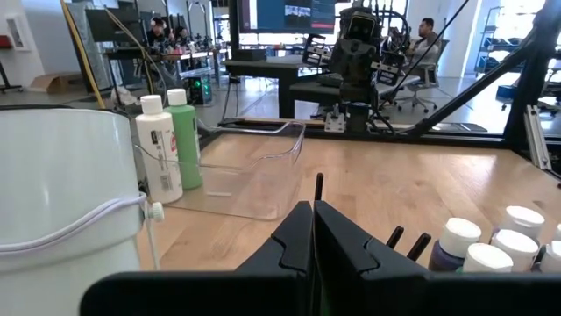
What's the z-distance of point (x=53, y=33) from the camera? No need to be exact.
178 in
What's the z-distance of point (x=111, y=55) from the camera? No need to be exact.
144 in
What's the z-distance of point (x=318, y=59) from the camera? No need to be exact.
22 in
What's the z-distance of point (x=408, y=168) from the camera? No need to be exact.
23 in
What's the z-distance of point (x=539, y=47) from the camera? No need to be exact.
23 in
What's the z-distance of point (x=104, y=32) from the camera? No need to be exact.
133 in
